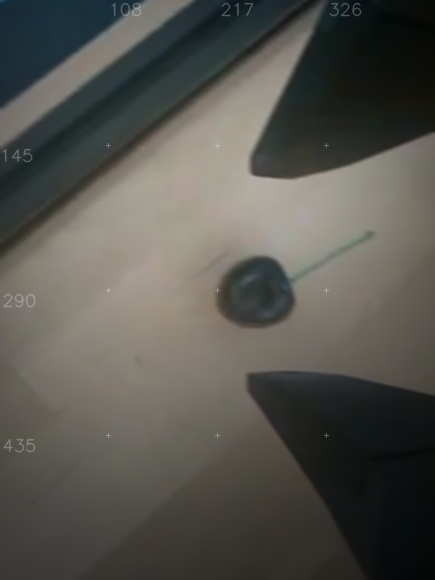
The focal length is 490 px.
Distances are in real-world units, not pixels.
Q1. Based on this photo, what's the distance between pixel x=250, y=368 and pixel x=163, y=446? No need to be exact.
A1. 0.04 m

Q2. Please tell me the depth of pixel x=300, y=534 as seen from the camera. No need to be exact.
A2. 0.17 m

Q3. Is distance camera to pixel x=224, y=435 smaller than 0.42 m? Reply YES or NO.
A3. YES

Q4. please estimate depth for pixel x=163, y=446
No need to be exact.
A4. 0.17 m

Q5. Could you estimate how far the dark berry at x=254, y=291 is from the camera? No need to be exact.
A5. 0.16 m

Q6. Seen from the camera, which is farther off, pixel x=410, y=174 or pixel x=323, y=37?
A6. pixel x=410, y=174

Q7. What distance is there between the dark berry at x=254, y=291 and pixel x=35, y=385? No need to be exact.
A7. 0.08 m

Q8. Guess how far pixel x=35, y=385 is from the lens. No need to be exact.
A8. 0.16 m

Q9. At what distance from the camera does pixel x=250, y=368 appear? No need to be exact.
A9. 0.17 m

